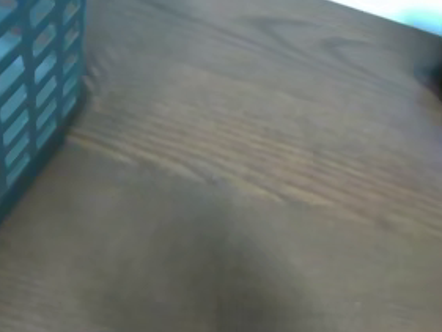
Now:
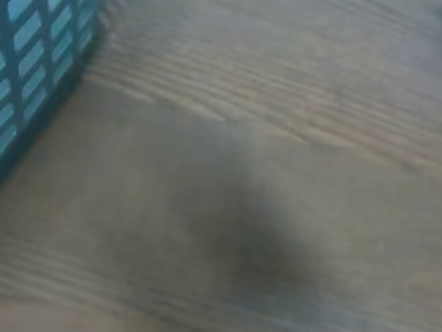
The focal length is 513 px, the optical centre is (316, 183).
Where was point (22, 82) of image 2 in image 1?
[6, 150]
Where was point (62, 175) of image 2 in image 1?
[42, 237]
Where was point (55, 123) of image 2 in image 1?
[37, 185]
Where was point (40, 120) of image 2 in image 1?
[22, 183]
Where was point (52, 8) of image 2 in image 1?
[38, 80]
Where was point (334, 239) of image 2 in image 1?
[311, 297]
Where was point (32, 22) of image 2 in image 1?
[18, 95]
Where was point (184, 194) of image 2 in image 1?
[164, 254]
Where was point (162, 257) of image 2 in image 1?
[141, 318]
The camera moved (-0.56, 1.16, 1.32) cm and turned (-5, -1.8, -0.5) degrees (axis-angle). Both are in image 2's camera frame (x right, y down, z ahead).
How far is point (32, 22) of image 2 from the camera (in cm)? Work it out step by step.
Match in image 1: (18, 95)
Lens distortion: small
Corrected for the turn = (18, 95) rotated by (5, 1.8, 0.5) degrees = (35, 48)
Shift in y = 48 - 22 = 26 px
Pixels from centre = 48 - 183 = -135 px
Depth = (focal length · move down - pixels from centre · move ahead) / shift = (513 · 1.16 - (-135) · 1.32) / 26 = (595.08 - (-178.2)) / 26 = 773.28 / 26 = 29.7 cm
